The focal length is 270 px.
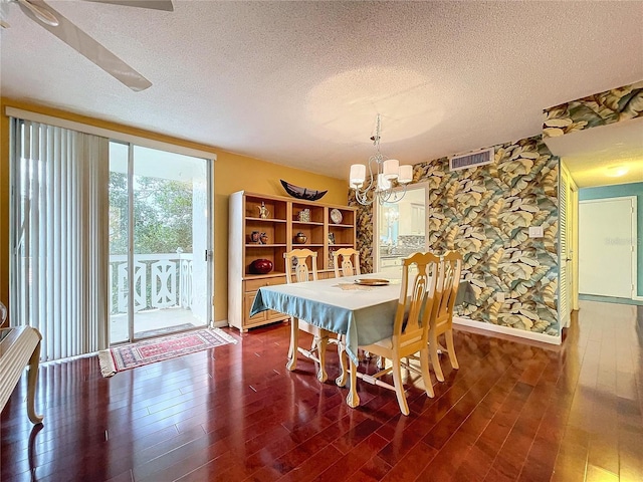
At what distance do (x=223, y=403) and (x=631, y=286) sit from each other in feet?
24.1

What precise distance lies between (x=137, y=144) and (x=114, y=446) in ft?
9.53

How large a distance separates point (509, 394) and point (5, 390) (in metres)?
3.00

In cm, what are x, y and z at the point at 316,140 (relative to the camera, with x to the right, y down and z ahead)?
(-6, -123, 336)

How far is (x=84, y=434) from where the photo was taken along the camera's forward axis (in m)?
1.64

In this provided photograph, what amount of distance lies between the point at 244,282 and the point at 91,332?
1.61 m

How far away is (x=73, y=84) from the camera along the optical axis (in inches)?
86.4

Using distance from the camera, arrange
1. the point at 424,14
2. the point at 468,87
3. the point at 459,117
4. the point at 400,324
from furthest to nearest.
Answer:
the point at 459,117
the point at 468,87
the point at 400,324
the point at 424,14

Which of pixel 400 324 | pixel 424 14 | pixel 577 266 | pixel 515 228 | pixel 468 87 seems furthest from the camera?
pixel 577 266

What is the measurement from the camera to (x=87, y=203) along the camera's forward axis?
281 centimetres

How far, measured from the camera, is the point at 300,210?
4703 mm

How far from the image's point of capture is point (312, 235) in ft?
16.2

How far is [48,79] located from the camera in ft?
6.95

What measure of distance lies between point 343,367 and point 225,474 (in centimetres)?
107

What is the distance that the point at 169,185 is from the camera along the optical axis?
3578 mm

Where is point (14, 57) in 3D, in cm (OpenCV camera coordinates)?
(-207, -123, 185)

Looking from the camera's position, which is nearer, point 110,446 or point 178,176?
point 110,446

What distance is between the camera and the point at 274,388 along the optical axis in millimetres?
2182

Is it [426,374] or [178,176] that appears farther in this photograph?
[178,176]

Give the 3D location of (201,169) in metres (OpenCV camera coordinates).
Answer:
(-1.65, -0.99, 3.79)

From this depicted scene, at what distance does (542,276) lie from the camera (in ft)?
10.8

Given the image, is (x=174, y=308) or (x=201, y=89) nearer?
(x=201, y=89)

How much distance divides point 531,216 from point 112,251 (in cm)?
491
